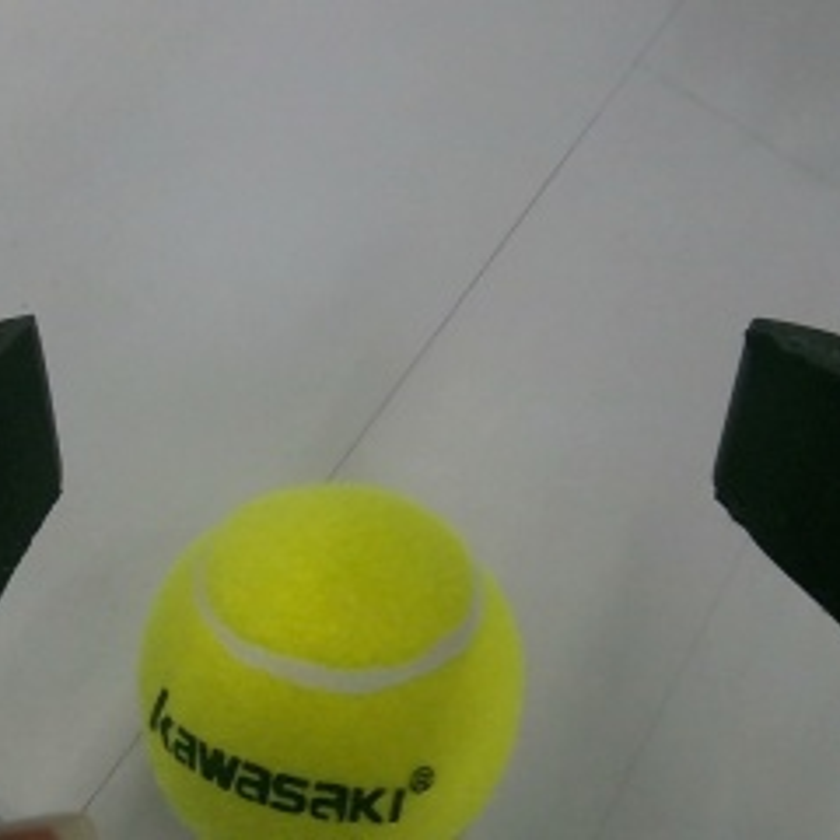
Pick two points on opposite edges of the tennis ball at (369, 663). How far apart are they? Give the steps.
Physical span ≈ 6.1 cm
Edges: (141, 663), (519, 663)
Span in pixels = 519 - 141 = 378 px
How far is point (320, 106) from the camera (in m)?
0.212
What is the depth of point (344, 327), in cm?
19.1
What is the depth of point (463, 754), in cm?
11.1
